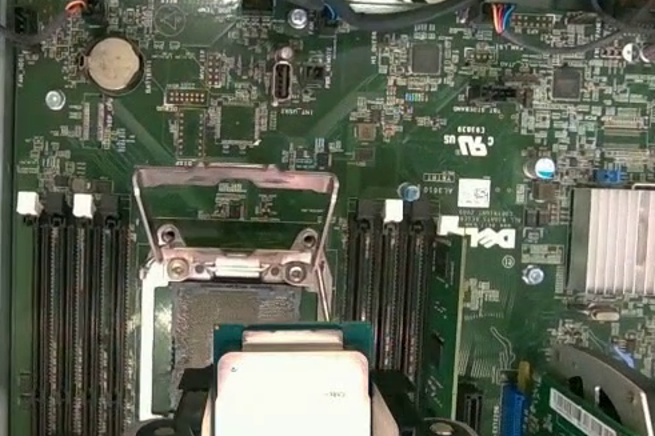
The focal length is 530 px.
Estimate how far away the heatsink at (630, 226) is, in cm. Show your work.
Physical span: about 4.2 cm
Edges: (629, 294), (631, 189)
Span in pixels = sqrt((631 - 629)^2 + (294 - 189)^2) = 105 px
Depth = focal length * physical span / span in pixels = 530 * 4.2 / 105 = 21.2 cm
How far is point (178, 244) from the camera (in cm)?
21.1
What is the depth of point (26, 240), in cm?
21.1
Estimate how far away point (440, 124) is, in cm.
21.5
